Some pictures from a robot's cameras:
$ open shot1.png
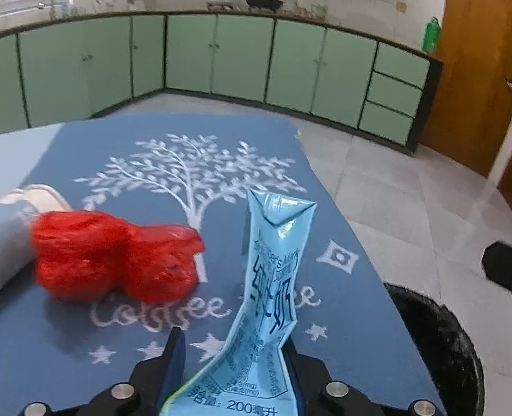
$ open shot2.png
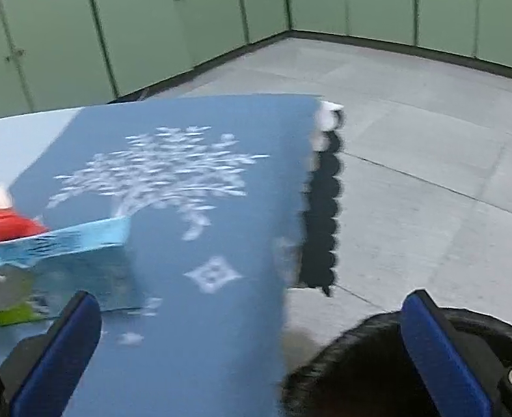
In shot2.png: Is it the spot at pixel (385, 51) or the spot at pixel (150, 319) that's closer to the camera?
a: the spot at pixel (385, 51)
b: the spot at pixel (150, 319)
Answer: b: the spot at pixel (150, 319)
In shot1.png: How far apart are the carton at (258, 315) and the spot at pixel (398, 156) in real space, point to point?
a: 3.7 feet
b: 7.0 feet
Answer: b: 7.0 feet
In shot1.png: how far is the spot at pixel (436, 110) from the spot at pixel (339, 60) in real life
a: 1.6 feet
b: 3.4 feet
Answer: b: 3.4 feet
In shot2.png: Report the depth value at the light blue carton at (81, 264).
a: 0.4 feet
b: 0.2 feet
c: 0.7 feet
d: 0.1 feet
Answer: c: 0.7 feet
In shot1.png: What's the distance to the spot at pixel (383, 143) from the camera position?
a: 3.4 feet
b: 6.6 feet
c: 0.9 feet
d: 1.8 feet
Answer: b: 6.6 feet
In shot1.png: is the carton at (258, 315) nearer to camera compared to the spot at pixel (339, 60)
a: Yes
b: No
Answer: a: Yes
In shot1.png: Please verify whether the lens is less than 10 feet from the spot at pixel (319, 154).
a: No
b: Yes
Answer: b: Yes
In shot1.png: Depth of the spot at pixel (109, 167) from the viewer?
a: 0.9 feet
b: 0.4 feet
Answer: a: 0.9 feet
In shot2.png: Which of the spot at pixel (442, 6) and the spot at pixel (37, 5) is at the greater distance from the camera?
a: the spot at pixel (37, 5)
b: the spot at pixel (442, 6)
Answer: b: the spot at pixel (442, 6)
